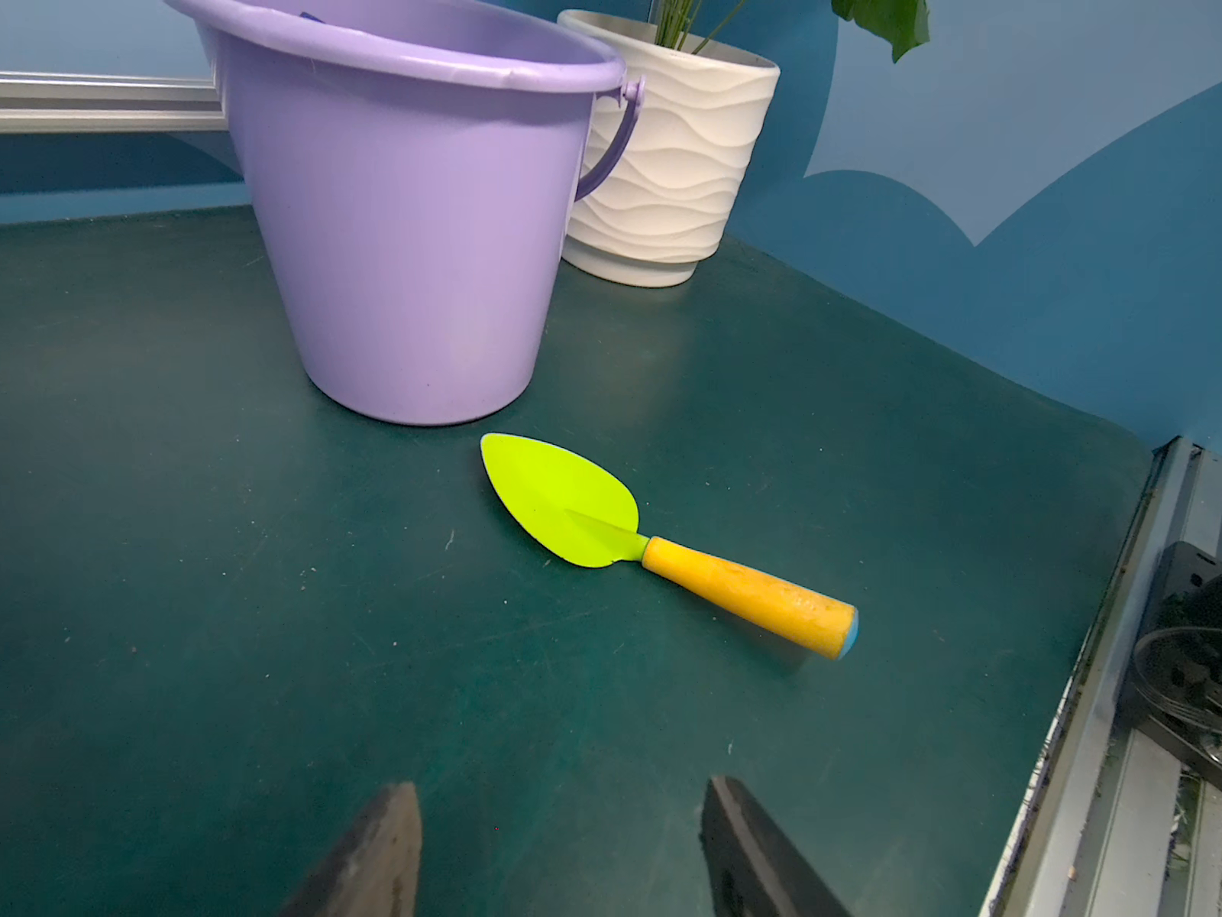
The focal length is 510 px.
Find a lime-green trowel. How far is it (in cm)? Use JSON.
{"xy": [564, 498], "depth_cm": 27.6}
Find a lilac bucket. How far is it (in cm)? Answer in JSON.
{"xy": [412, 112], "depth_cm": 19.5}
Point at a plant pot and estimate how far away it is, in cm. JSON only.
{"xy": [645, 227], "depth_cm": 46.2}
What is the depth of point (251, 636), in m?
0.209
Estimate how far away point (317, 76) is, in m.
0.187
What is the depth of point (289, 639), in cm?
21.0
